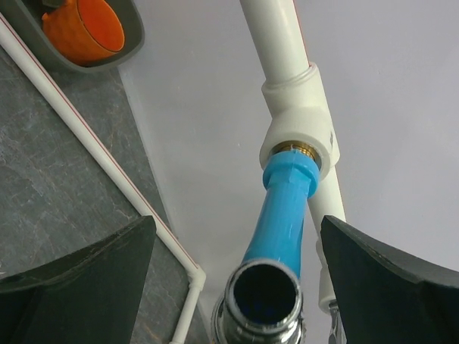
Question: Direction in the image for moving the tee socket near (298, 129) to the blue faucet near (284, 212)? Answer up or down.
Answer: down

Question: Which direction, right or left, takes the gripper closer to the blue faucet near (284, 212)?
Answer: right

Question: In the photo, does the tee socket near (298, 129) need to be moved right or left to come in line with the stationary gripper?
Answer: left

Question: Moving 0.03 m along the pointing direction, do the gripper's fingertips undershoot the tee socket near (298, 129)? (yes/no)
Answer: yes

